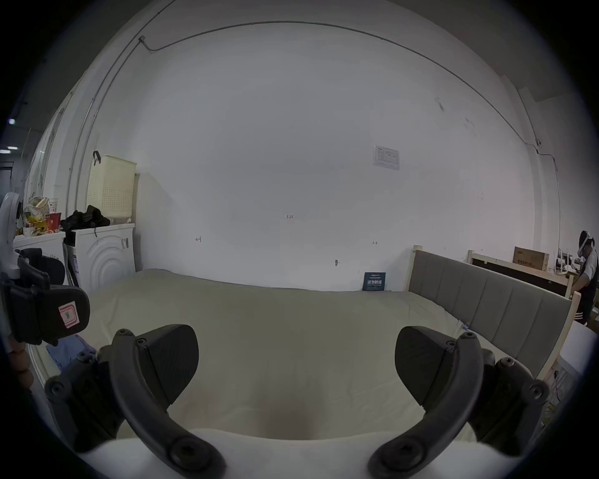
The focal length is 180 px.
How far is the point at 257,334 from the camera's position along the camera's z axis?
0.598 metres

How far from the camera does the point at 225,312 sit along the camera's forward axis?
2.376 feet

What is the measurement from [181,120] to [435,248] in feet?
7.702

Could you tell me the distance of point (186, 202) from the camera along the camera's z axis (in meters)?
1.102

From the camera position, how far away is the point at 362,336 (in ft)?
2.014

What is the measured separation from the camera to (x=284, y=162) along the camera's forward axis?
1099 millimetres

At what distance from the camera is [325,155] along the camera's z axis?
110.3 cm

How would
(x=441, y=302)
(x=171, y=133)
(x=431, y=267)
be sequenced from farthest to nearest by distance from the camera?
(x=171, y=133)
(x=431, y=267)
(x=441, y=302)

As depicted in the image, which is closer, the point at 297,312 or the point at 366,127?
the point at 297,312

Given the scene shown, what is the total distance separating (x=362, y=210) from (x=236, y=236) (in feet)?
2.850

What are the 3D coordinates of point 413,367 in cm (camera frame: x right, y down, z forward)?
(5.8, 6.5, 6.3)

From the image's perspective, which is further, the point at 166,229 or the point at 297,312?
the point at 166,229

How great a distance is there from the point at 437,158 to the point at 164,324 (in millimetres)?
2100

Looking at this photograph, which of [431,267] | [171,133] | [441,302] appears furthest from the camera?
[171,133]

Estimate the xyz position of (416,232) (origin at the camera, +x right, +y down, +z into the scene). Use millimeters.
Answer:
(894, -57, 1178)

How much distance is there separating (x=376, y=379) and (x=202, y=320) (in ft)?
2.220

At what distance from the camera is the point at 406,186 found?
3.749 ft

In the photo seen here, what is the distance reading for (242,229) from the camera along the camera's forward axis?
1137 mm

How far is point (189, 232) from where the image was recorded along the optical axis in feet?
3.692

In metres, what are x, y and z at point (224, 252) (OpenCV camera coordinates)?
(-0.517, 0.086, 1.147)

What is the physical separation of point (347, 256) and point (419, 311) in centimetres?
58.5

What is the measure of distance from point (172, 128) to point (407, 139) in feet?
6.266

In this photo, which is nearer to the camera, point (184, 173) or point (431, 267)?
point (431, 267)
